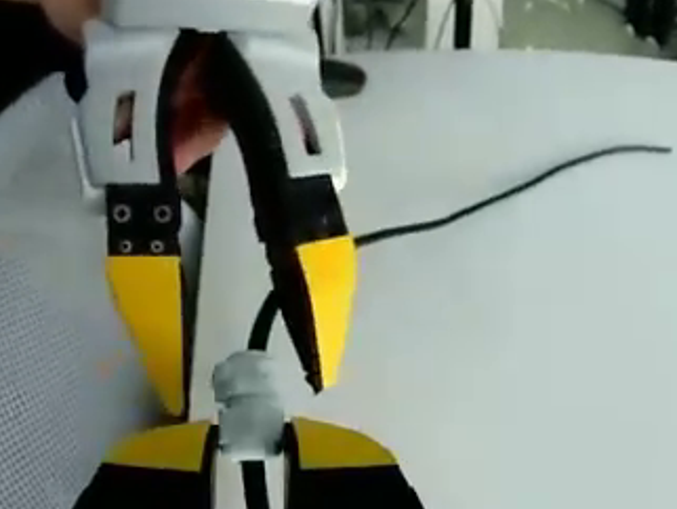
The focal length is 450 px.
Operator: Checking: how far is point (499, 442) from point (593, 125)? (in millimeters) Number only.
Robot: 399
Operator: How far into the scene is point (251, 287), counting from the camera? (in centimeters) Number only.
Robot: 31.7
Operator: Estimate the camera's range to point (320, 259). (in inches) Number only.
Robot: 5.7
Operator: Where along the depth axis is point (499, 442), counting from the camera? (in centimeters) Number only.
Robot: 24.3
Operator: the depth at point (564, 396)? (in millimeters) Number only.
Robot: 260
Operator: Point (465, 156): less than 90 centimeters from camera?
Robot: Yes.
